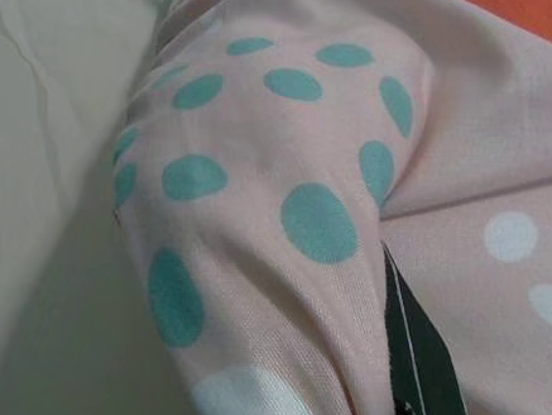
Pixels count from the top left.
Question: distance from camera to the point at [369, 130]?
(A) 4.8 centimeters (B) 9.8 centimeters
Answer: B

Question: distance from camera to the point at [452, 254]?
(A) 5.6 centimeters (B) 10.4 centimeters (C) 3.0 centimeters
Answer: B

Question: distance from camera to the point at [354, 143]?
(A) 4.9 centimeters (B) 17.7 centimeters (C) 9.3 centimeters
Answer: C

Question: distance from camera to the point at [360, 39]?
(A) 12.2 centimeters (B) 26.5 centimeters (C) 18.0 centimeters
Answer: A

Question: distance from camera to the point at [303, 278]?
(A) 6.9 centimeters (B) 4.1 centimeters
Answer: A

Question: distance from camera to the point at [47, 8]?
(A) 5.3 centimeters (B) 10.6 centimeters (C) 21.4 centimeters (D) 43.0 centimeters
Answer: D

